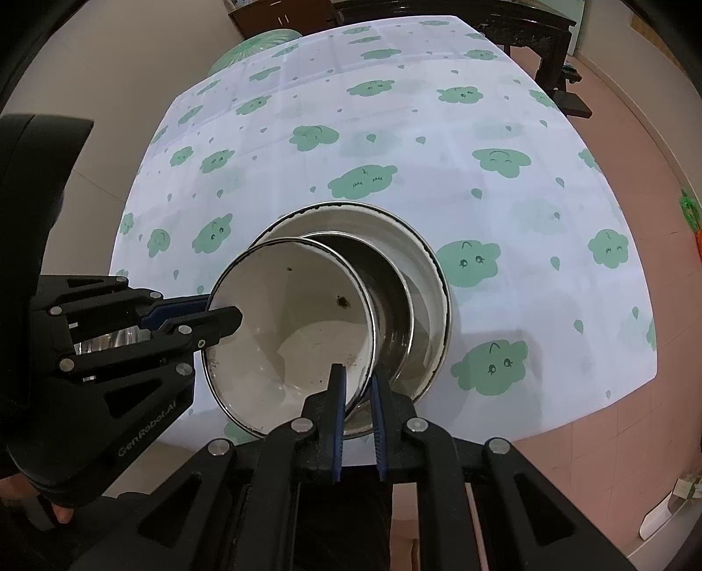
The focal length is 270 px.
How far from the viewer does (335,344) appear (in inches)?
6.70

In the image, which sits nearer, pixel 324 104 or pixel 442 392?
pixel 442 392

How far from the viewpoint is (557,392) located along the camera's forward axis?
0.178 meters

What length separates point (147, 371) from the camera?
0.078 m

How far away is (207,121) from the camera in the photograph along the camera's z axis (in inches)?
14.64

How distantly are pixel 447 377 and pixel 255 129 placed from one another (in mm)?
409

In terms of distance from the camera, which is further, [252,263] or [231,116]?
[231,116]

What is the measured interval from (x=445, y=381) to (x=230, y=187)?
0.336m

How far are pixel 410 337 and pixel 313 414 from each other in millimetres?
83

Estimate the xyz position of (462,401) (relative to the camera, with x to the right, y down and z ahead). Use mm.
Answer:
(88, 81, 198)

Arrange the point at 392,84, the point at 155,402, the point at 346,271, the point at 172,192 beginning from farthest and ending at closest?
the point at 172,192 > the point at 392,84 > the point at 346,271 > the point at 155,402

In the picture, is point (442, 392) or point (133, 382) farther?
point (442, 392)

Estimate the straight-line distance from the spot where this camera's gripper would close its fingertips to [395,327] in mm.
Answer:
47

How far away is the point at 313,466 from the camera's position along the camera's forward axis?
0.213ft

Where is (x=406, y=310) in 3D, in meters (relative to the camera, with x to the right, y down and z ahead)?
(0.032, 0.005, 0.161)

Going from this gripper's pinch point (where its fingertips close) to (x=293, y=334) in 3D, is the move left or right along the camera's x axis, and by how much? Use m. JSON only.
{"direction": "left", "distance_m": 0.042}

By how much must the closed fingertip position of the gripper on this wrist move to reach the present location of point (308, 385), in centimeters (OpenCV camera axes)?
(-3.2, 1.9, 4.3)

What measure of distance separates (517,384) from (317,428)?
0.188 meters

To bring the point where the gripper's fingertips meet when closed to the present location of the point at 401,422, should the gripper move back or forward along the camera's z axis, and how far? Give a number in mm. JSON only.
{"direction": "back", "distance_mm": 48}

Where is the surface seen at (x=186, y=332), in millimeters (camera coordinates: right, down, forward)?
(-80, 14, 110)

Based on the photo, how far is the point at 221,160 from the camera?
32.4cm

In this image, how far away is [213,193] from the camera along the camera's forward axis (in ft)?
1.023

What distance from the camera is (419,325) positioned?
16.0cm

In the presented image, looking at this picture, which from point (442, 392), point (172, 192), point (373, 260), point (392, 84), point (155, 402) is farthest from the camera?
point (172, 192)

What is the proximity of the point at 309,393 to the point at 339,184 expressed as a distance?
0.211 metres

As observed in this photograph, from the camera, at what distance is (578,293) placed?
0.191m

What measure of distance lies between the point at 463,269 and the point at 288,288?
0.148 m
